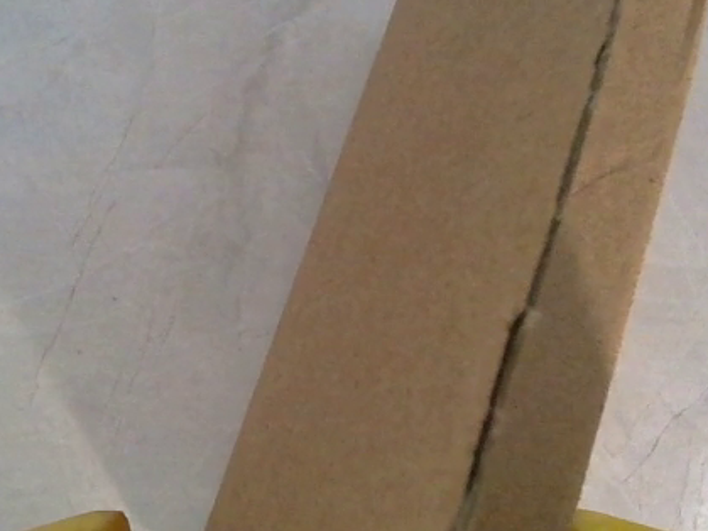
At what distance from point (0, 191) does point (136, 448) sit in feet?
0.342

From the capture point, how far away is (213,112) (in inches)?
9.49

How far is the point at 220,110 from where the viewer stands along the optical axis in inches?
9.50

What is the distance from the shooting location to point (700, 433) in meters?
0.217

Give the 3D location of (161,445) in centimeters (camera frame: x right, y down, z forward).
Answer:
(-6.3, 5.9, 21.4)

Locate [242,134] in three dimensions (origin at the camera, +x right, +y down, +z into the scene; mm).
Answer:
(-40, -47, 239)

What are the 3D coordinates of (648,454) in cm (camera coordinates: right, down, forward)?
(9.5, 6.1, 21.5)

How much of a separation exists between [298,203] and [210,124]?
44 mm

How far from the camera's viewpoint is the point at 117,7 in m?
0.251

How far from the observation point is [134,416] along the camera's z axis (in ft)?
0.708

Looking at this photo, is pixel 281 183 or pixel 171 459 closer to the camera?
pixel 171 459

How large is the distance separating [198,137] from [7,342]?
97 mm

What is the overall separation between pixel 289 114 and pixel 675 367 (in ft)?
0.519

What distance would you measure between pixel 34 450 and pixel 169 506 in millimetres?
49

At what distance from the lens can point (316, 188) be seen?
0.235m

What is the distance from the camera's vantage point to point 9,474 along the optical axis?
211mm

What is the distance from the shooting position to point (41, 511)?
0.683 feet

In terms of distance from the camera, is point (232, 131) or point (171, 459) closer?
point (171, 459)

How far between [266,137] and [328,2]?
0.058m

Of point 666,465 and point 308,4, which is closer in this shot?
point 666,465

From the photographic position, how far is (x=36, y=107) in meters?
0.241
